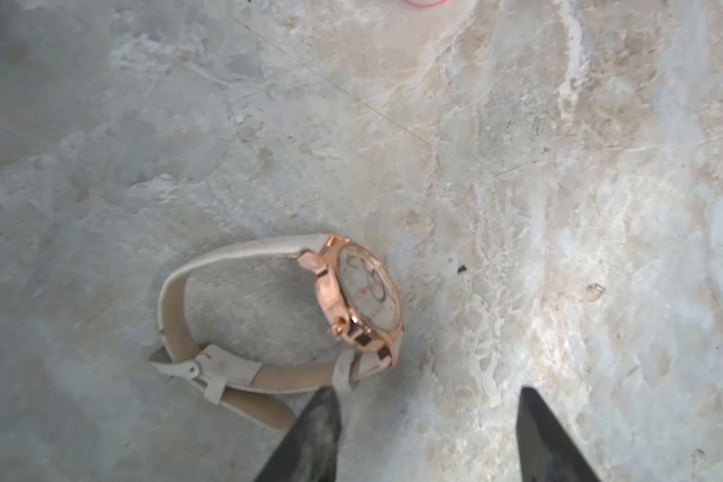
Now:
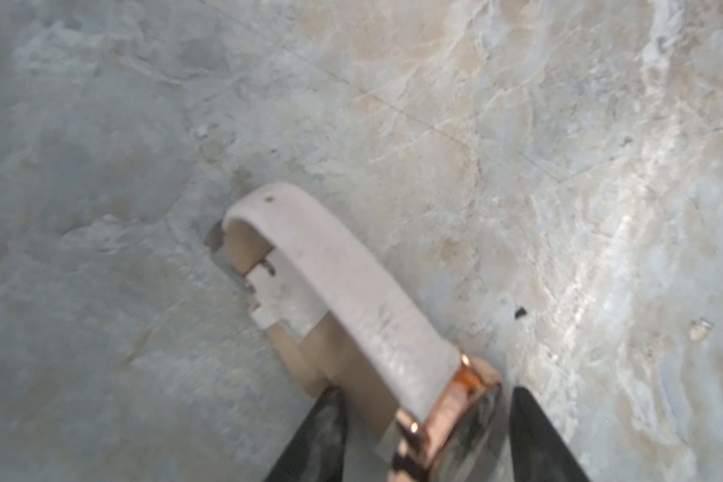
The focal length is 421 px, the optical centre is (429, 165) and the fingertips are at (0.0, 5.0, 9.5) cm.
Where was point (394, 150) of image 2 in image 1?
[377, 143]
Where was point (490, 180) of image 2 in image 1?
[445, 170]
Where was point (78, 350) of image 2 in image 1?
[132, 272]
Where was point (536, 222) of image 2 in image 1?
[477, 203]
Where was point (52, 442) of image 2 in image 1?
[104, 341]
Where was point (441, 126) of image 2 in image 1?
[412, 129]
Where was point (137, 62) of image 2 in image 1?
[198, 67]
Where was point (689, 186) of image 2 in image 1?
[589, 186]
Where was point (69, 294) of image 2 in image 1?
[130, 230]
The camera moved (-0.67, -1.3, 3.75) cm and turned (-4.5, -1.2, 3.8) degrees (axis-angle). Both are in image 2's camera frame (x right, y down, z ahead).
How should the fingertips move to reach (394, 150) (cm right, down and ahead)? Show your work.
Same point in image 1: (377, 143)
Lens distortion: small
With the camera's turn undone = (377, 143) rotated by (4.5, 1.2, -3.8) degrees = (383, 113)
Parallax in y = 113 − 150 = -37 px
Pixels from centre = 113 − 165 = -52 px
Depth = (focal length × move down − pixels from centre × move ahead) / parallax = (421 × (-1.3) − (-52) × 3.75) / (-37) = (-547.3 − (-195)) / (-37) = -352.3 / (-37) = 9.5 cm
Right of the camera = (x − centre x) × depth / focal length = (394 − 429) × 9.5 / 421 = -0.8 cm
Down from the camera = (y − centre y) × depth / focal length = (150 − 165) × 9.5 / 421 = -0.3 cm
From the fingertips = (right, down, depth) − fingertips = (-0.8, -0.3, 9.5) − (0.0, 5.0, 9.5) = (-0.8, -5.3, 0.0) cm
Between the fingers? no
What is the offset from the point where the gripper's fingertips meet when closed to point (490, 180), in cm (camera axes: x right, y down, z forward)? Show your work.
Same point in image 1: (445, 170)
Lens distortion: small
With the camera's turn undone = (445, 170) rotated by (4.5, 1.2, -3.8) degrees = (453, 136)
Parallax in y = 136 − 180 = -44 px
Pixels from centre = 136 − 165 = -29 px
Depth = (focal length × move down − pixels from centre × move ahead) / parallax = (421 × (-1.3) − (-29) × 3.75) / (-44) = (-547.3 − (-108.75)) / (-44) = -438.55 / (-44) = 10.0 cm
Right of the camera = (x − centre x) × depth / focal length = (490 − 429) × 10.0 / 421 = 1.4 cm
Down from the camera = (y − centre y) × depth / focal length = (180 − 165) × 10.0 / 421 = 0.4 cm
From the fingertips = (right, down, depth) − fingertips = (1.4, 0.4, 10.0) − (0.0, 5.0, 9.5) = (1.4, -4.6, 0.5) cm
Between the fingers? no
